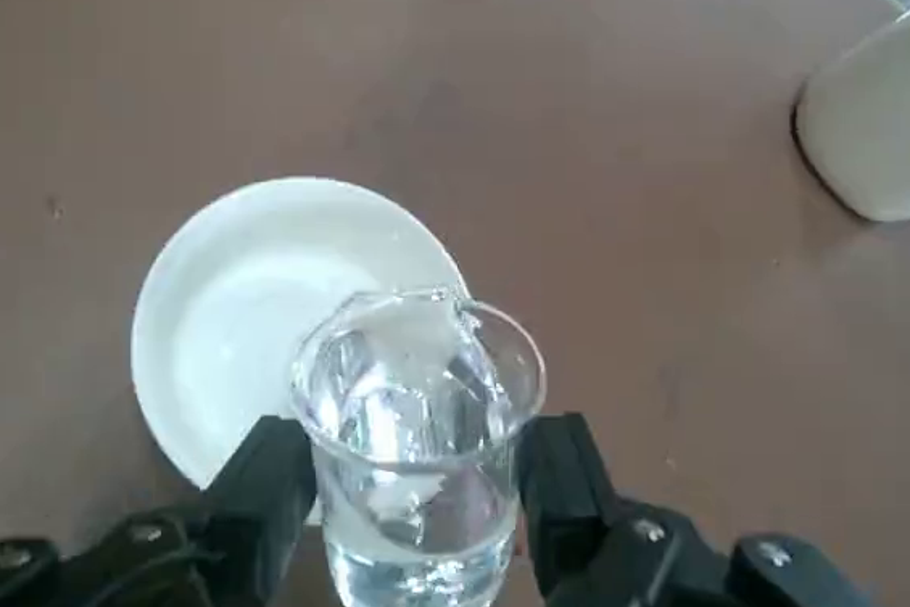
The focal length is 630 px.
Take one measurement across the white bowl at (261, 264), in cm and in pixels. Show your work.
Actual span ≈ 11.0 cm
Opposite edges: (137, 397), (395, 204)
Span in the image = √((395 - 137)² + (397 - 204)²) = 322 px
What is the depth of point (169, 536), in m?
0.10
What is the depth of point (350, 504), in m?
0.13
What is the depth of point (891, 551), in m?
0.36
